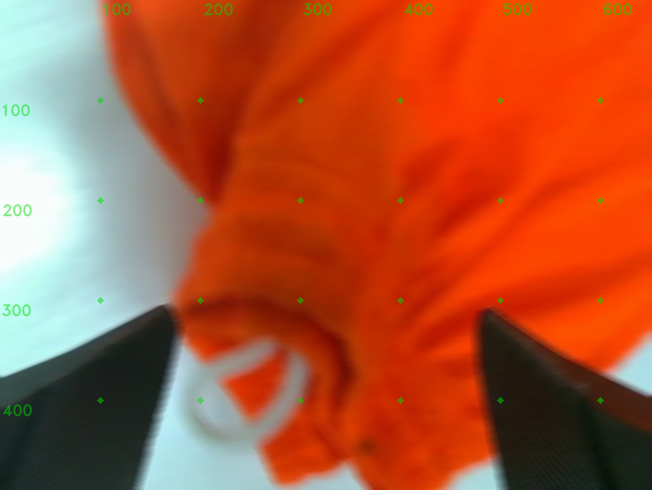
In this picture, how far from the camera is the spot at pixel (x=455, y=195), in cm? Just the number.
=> 23.4
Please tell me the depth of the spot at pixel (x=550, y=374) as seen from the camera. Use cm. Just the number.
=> 9.6
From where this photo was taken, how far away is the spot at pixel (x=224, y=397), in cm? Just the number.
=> 24.9
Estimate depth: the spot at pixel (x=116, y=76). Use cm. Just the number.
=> 20.3
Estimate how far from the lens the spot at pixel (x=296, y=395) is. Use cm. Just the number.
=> 21.2
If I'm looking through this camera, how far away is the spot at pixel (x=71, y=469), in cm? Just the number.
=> 9.5
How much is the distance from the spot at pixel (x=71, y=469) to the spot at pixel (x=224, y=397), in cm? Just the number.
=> 15.7
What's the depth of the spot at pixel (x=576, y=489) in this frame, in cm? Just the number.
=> 8.3
